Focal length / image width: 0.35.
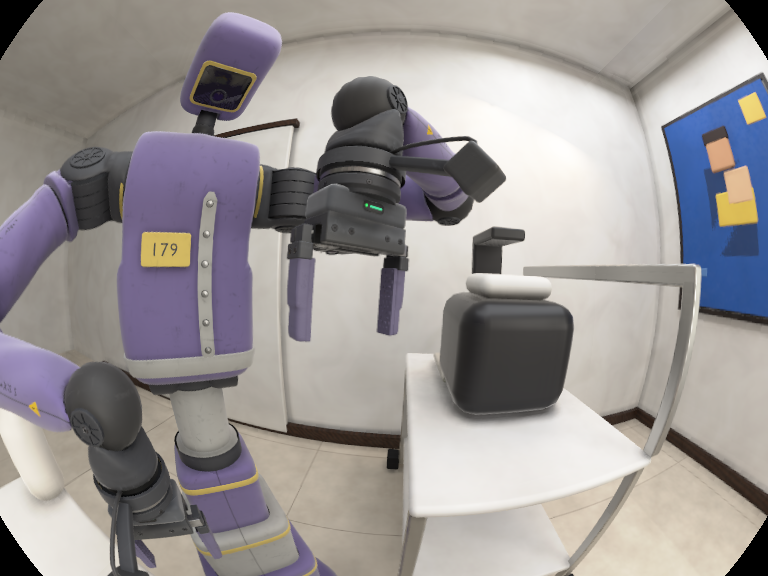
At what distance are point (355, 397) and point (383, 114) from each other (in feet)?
5.305

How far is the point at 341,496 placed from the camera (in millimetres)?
1063

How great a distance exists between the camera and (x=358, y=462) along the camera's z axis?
4.469 feet

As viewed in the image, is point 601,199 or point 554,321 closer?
point 554,321

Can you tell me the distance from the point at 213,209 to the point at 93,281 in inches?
131.62

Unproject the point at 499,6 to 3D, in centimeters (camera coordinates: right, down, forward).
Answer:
(77.7, -189.4, 96.5)

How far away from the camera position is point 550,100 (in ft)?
4.408

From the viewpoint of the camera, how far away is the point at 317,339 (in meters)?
1.554

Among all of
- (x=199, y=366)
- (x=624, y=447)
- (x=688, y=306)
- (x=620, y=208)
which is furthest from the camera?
(x=620, y=208)

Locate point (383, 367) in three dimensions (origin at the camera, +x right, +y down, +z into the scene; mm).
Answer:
(-3, 468, 1538)

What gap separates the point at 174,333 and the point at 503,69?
7.414ft

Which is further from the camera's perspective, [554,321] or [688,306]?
[554,321]

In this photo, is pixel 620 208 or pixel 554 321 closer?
pixel 554 321

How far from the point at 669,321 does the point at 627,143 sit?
4.750 feet

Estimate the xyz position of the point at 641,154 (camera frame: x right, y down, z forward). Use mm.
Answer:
(2139, -1109, 1296)

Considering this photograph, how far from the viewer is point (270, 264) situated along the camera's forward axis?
1.489 metres

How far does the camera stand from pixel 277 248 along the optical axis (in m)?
1.481

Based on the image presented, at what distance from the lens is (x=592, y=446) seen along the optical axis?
43.6cm

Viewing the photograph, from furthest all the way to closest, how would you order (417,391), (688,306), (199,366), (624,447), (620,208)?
(620,208) > (417,391) > (624,447) > (688,306) > (199,366)

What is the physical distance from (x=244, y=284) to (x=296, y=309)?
0.645 ft

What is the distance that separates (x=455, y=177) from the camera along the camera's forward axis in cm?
13.0

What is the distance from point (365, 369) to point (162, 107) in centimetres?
301.6

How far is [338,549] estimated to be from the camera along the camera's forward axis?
2.371ft
